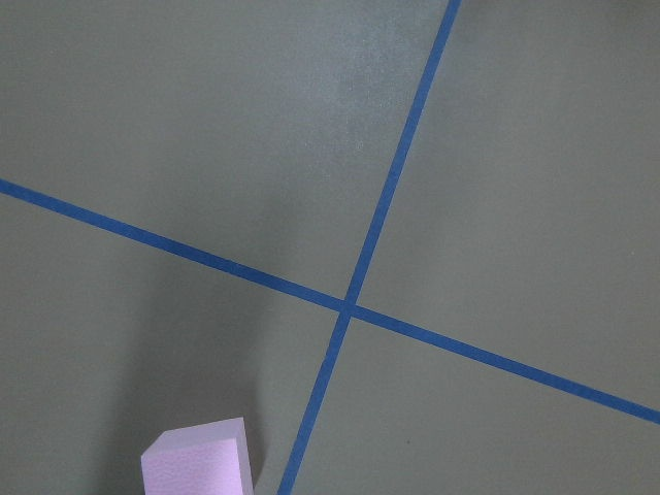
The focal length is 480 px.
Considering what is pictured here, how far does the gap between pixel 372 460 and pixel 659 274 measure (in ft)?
0.979

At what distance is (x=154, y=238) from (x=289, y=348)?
0.140 metres

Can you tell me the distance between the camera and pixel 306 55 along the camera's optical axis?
1.347ft

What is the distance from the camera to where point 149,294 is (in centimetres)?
37.7

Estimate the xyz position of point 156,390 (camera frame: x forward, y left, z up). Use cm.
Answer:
(37.0, 13.5, -11.3)

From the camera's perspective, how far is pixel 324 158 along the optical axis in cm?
40.2

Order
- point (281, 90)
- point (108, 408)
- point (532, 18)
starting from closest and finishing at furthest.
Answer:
point (108, 408)
point (281, 90)
point (532, 18)

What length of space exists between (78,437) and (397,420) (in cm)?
24.7

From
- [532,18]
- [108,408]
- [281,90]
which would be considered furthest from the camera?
[532,18]

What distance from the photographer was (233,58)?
0.404 metres

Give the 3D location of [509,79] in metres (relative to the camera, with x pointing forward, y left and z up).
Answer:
(0.426, -0.161, 0.149)

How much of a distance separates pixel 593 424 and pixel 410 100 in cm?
31.6

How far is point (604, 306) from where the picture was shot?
0.411 meters

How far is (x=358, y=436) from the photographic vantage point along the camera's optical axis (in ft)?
1.248

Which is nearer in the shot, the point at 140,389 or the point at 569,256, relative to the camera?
the point at 140,389

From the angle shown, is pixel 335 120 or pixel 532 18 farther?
pixel 532 18

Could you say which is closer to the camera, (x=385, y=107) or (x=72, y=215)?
(x=72, y=215)

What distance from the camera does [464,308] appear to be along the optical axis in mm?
400

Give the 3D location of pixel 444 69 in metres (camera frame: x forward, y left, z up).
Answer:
(0.421, -0.102, 0.156)

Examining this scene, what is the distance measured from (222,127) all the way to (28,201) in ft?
0.536

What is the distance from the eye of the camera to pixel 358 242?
397mm

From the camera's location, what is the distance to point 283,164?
39.8 cm

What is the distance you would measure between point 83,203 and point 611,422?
473 mm
